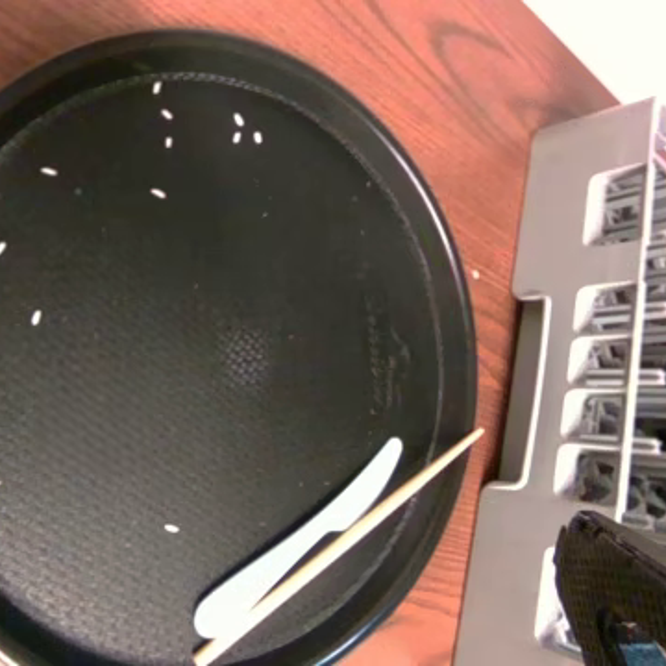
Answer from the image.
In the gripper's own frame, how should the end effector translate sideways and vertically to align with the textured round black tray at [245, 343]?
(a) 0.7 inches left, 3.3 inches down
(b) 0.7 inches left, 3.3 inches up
a
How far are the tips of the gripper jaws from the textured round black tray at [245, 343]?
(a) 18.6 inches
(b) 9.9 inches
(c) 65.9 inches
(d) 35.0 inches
b
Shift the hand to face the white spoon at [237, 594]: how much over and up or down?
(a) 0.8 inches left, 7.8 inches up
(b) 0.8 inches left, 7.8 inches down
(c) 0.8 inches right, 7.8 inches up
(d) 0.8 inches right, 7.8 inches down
b
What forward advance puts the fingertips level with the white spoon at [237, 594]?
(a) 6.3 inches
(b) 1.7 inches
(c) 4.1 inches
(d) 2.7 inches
a
